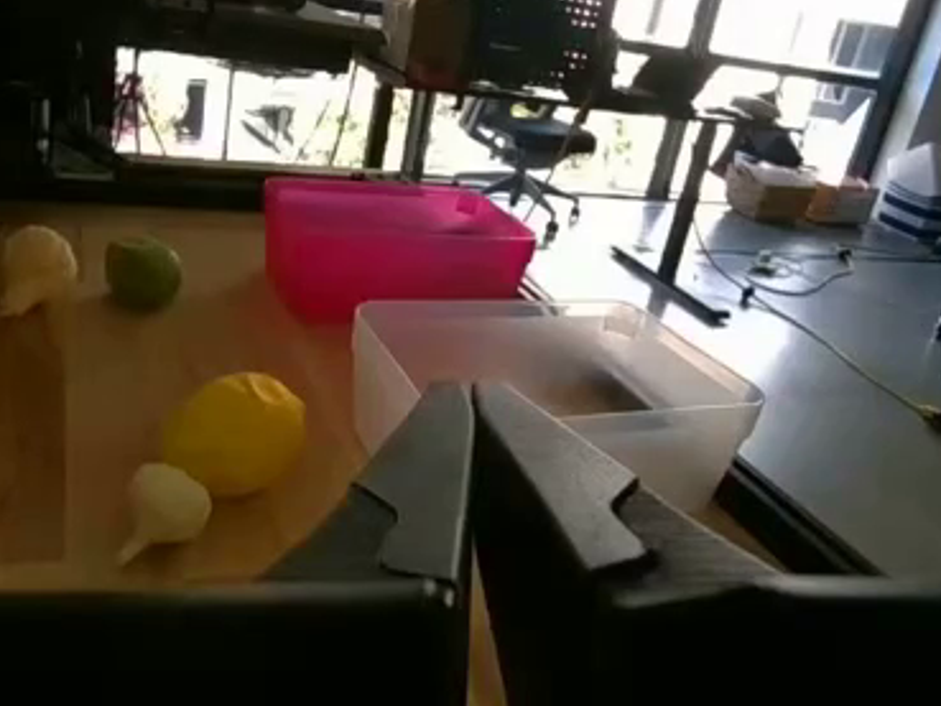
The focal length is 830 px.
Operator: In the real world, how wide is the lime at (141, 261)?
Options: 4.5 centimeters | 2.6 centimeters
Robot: 4.5 centimeters
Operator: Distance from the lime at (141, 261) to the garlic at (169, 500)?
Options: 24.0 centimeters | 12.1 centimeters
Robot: 24.0 centimeters
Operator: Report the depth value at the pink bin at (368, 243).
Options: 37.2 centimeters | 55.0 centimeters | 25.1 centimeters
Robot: 55.0 centimeters
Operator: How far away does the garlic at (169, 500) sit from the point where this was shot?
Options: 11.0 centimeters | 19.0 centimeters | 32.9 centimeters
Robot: 32.9 centimeters
